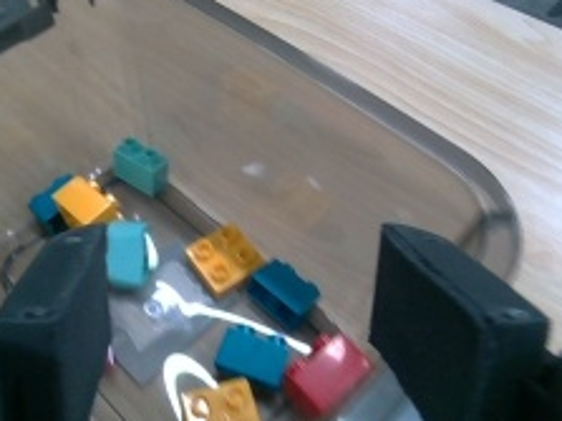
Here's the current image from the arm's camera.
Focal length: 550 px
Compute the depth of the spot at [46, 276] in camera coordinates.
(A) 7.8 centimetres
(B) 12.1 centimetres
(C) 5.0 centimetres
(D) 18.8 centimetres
A
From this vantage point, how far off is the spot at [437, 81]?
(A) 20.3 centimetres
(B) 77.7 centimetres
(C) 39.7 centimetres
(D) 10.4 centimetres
C
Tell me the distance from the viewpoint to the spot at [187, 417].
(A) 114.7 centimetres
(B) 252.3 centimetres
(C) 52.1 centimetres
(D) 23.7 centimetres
D
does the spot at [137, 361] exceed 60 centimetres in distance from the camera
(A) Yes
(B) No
B
